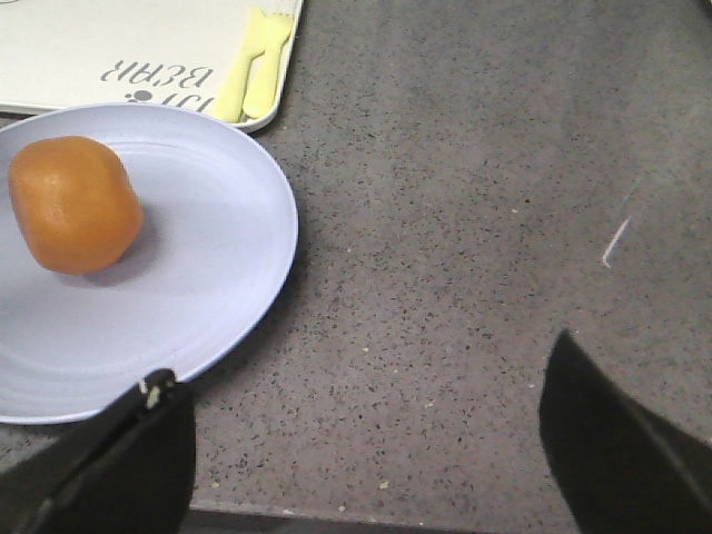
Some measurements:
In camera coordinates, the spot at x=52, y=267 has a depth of 29 centimetres.
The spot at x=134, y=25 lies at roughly 48 centimetres from the camera.
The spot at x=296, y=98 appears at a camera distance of 44 centimetres.
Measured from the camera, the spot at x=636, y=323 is 33 centimetres away.
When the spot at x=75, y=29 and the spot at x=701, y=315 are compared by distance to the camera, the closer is the spot at x=701, y=315.
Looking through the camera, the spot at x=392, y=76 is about 47 centimetres away.
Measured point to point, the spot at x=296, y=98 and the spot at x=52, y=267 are 23 centimetres apart.
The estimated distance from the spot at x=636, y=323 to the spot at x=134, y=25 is 46 centimetres.
